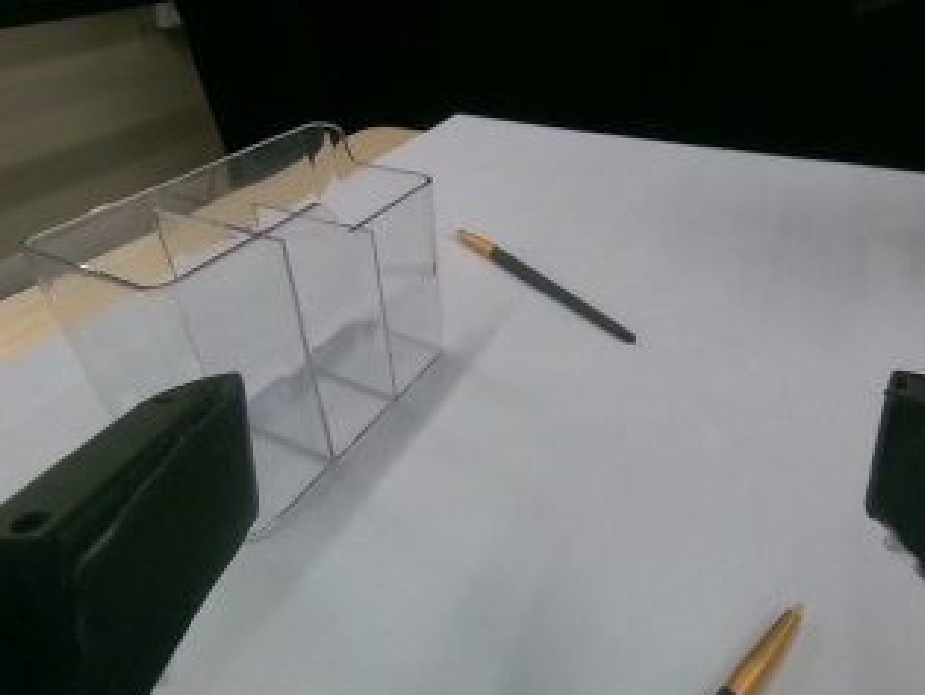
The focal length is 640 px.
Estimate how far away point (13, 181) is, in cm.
126.3
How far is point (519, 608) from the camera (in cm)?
19.7
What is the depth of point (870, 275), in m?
0.353
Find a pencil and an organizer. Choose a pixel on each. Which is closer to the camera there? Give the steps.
Pencil: pixel (478, 242), depth ≈ 38.1 cm
Organizer: pixel (251, 272), depth ≈ 18.2 cm
Compare the depths: 18.2 < 38.1
Closer: organizer
